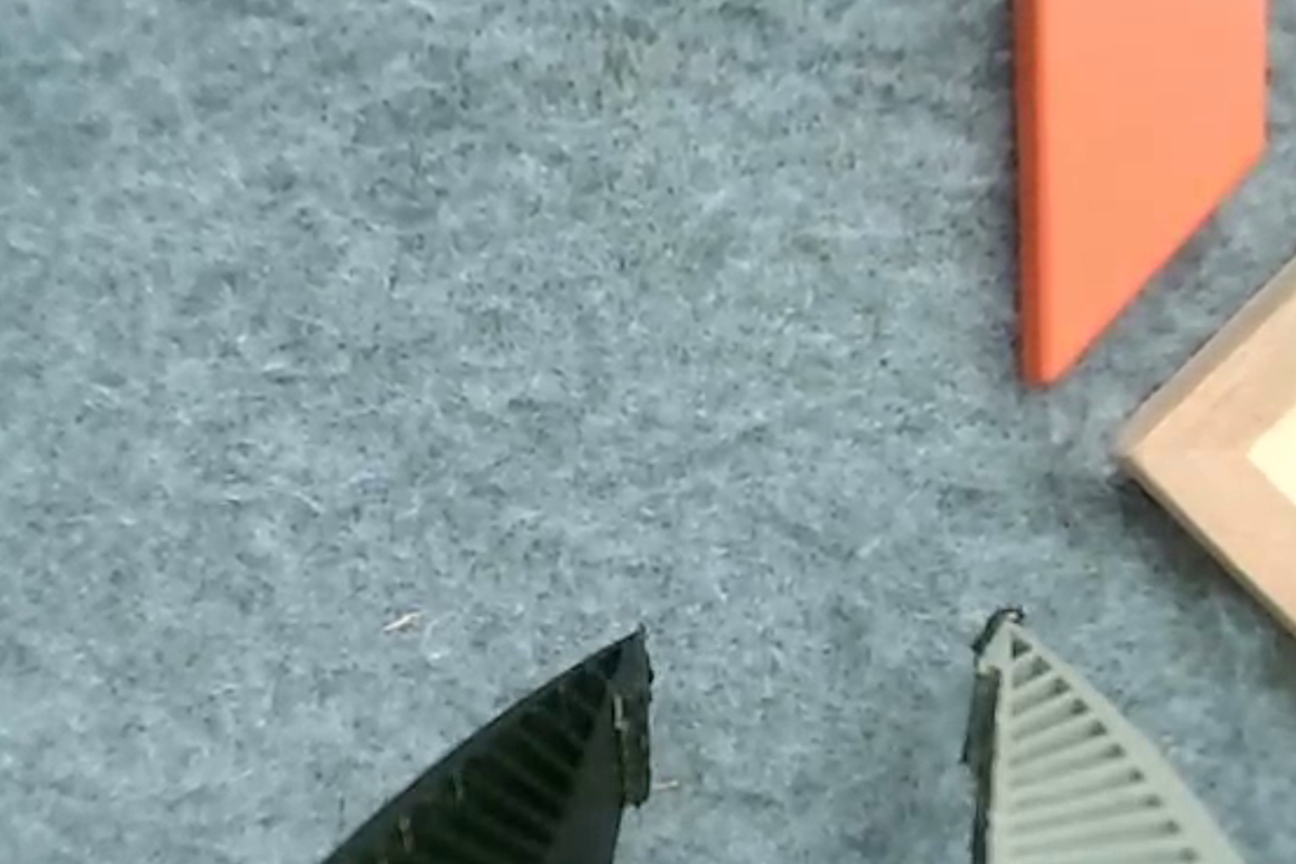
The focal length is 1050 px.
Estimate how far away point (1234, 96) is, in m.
0.115
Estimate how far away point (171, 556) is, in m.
0.140
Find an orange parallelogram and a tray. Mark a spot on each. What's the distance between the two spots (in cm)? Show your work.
Orange parallelogram: at (1129, 113), depth: about 11.5 cm
Tray: at (1266, 535), depth: about 12.4 cm
Difference across the image: about 5.0 cm
Depth difference = 12.4 - 11.5 = 0.9 cm
Total distance = sqrt(difference across the image^2 + depth difference^2) = sqrt(5.0^2 + 0.9^2) = 5.1 cm
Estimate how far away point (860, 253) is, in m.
0.129
